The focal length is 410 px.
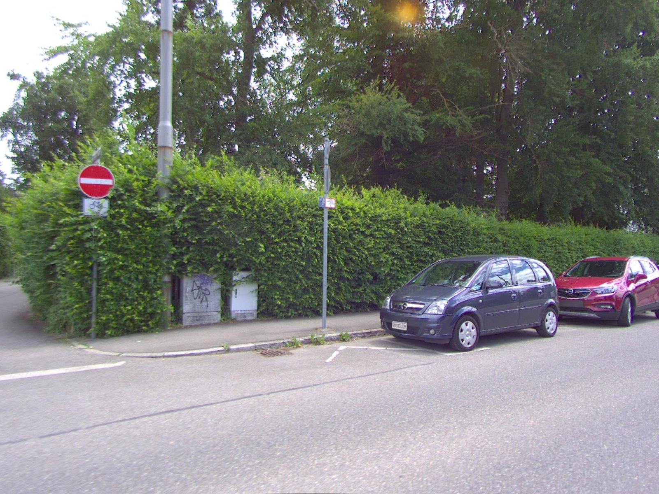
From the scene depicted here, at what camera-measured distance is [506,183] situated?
79.6ft

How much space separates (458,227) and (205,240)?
7680 millimetres

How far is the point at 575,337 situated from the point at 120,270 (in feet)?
28.2

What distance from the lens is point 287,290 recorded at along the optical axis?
362 inches

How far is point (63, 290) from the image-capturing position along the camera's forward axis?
7.27m

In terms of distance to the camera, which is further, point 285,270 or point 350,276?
point 350,276

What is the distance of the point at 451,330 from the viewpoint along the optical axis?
6.79 meters

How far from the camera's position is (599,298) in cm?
983

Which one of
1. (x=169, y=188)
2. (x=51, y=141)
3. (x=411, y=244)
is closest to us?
(x=169, y=188)

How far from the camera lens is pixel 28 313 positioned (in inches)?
361

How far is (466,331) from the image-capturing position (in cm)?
687

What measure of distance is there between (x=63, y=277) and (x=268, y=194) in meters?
4.29

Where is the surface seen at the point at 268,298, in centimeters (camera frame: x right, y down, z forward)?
(-138, 111, 905)

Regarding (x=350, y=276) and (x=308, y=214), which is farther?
(x=350, y=276)

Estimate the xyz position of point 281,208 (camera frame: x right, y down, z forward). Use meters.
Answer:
(-1.09, -0.83, 9.15)

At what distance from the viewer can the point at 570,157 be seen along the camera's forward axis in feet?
58.4

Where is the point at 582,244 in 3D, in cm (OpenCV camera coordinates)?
(1020, -10, 1682)

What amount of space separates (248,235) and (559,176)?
15.7 m

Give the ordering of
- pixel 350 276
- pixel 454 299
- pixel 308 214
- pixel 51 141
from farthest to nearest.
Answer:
pixel 51 141 → pixel 350 276 → pixel 308 214 → pixel 454 299

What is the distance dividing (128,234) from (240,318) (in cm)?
280

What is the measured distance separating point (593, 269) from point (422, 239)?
4.99m

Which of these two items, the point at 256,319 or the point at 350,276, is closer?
the point at 256,319

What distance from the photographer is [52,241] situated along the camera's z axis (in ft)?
24.7
